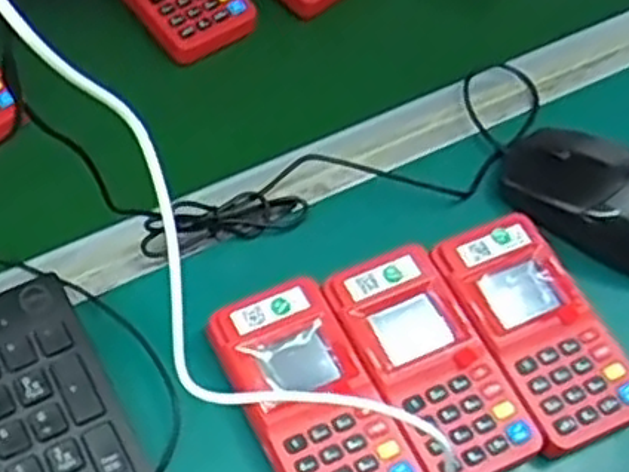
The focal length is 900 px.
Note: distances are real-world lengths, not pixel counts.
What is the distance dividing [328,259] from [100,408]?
0.501 feet

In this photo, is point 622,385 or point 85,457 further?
point 622,385

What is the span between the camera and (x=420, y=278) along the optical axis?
46.9cm

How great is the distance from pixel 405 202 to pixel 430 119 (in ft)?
0.209

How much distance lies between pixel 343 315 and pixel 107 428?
130mm

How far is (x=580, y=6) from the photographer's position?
73.2cm

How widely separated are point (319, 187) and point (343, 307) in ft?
0.292

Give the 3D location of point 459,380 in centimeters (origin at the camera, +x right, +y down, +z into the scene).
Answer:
(6.9, 7.1, 44.9)

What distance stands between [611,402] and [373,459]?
122 millimetres

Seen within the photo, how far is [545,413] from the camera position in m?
0.449

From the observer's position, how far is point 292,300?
453 mm

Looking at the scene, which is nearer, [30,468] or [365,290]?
[30,468]

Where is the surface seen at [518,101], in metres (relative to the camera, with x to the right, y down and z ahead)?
(0.118, -0.079, 0.565)

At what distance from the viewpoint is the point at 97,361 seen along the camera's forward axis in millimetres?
424

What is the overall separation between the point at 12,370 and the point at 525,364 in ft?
0.820

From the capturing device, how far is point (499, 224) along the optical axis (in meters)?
0.492

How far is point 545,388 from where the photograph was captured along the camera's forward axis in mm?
453

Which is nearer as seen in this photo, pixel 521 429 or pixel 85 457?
pixel 85 457

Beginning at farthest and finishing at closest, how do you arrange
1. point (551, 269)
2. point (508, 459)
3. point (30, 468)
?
point (551, 269) → point (508, 459) → point (30, 468)

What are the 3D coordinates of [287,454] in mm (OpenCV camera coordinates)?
(-13, 102, 416)

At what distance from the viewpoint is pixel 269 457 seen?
1.382ft

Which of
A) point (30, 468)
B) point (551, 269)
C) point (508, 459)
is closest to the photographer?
point (30, 468)

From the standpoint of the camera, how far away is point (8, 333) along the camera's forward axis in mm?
420
